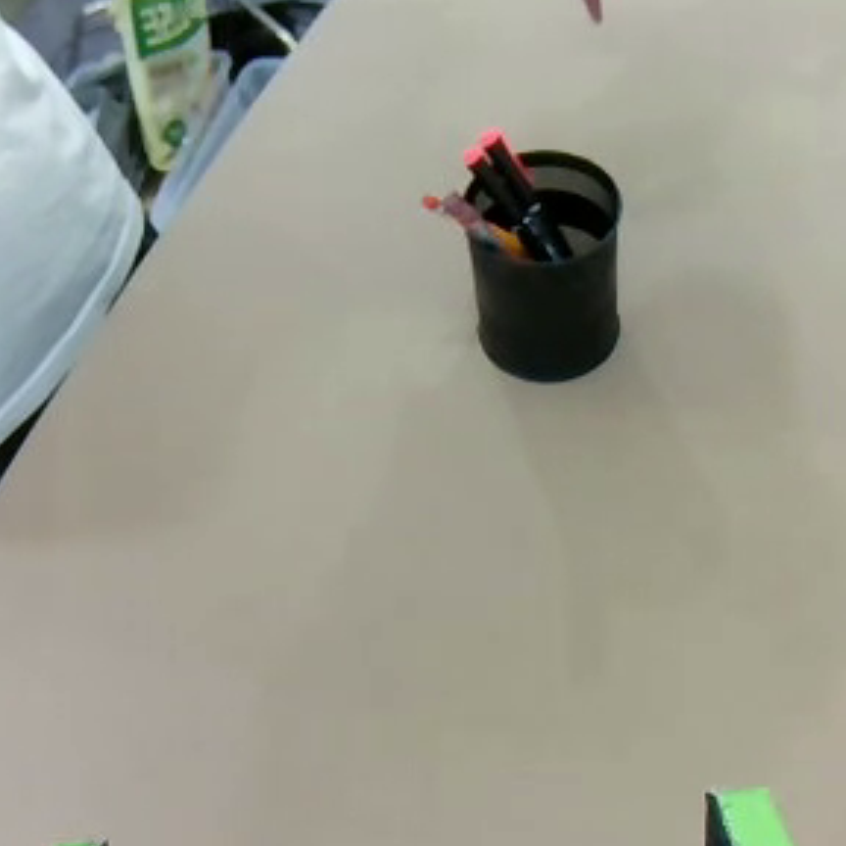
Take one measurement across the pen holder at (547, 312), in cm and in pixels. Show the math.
Physical size ≈ 12.7 cm
Edge pixels: (542, 380), (548, 151)
Apparent size = sqrt((548 - 542)^2 + (380 - 151)^2) = 229 px
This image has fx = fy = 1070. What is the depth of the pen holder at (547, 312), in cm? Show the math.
Distance from the camera = focal length * physical size / apparent size = 1070 * 12.7 / 229 = 59.3 cm
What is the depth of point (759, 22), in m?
0.71
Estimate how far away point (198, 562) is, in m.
0.57
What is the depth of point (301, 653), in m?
0.54
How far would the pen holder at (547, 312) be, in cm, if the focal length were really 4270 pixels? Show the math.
Distance from the camera = focal length * physical size / apparent size = 4270 * 12.7 / 229 = 236.8 cm
